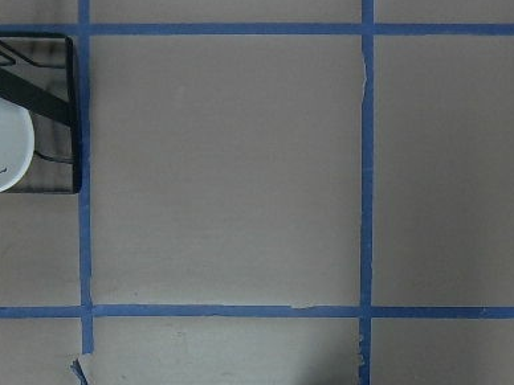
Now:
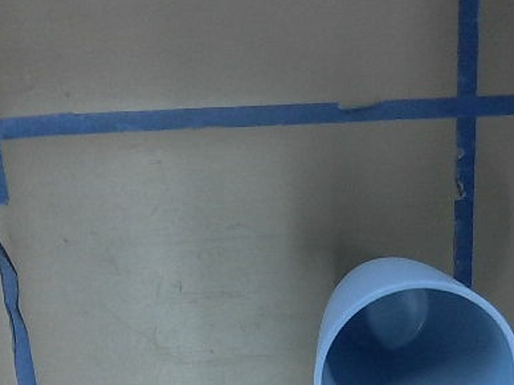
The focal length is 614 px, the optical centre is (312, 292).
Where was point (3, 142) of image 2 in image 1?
[94, 318]
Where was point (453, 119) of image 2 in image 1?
[357, 318]
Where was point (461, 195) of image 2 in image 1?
[362, 363]
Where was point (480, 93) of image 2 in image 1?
[372, 304]
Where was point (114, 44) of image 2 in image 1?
[165, 268]
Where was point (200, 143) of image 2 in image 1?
[209, 324]
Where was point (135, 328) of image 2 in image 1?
out of view
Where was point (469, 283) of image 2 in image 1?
out of view
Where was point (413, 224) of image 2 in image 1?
[333, 378]
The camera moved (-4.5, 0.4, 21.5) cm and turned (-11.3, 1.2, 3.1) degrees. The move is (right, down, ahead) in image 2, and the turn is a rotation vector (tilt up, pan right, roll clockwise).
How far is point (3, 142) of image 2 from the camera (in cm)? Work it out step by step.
Same point in image 1: (94, 318)
Lens distortion: small
Without the rotation = (94, 318) rotated by (11.3, -1.2, -3.1) degrees = (76, 208)
Shift in x = 76 - 3 = 73 px
Pixels from centre = 76 - 312 = -236 px
Depth = (focal length * move right - pixels from centre * move ahead) / shift = (614 * (-4.5) - (-236) * 21.5) / 73 = (-2763 - (-5074)) / 73 = 2311 / 73 = 31.7 cm
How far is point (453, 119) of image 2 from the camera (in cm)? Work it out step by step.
Same point in image 1: (357, 318)
Lens distortion: small
Without the rotation = (357, 318) rotated by (11.3, -1.2, -3.1) degrees = (343, 194)
Shift in x = 343 - 453 = -110 px
Pixels from centre = 343 - 312 = 31 px
Depth = (focal length * move right - pixels from centre * move ahead) / shift = (614 * (-4.5) - 31 * 21.5) / (-110) = (-2763 - 666.5) / (-110) = -3429.5 / (-110) = 31.2 cm
